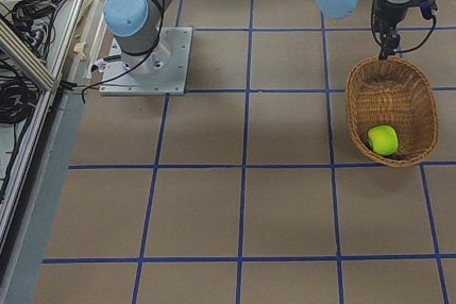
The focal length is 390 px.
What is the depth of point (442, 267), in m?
0.933
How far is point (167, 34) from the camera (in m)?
1.270
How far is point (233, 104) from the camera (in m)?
1.160
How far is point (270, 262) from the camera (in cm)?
94.4
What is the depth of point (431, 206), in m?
1.005
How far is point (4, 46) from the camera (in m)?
1.661
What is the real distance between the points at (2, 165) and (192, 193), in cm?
127.3
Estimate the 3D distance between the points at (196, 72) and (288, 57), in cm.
29.3
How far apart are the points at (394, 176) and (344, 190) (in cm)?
14.1
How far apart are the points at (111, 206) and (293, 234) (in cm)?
47.5
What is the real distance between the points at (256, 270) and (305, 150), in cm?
33.4
